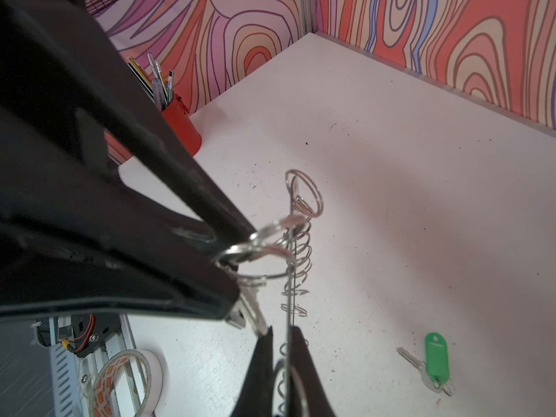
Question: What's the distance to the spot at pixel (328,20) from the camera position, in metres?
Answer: 0.655

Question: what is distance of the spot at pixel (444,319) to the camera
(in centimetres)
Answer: 29.8

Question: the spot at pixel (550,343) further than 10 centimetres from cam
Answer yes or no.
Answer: Yes.

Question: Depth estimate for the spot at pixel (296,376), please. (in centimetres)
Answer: 6.8

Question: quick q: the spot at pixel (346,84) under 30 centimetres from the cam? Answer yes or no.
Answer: No.

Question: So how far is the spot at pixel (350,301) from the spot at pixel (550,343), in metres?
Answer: 0.219

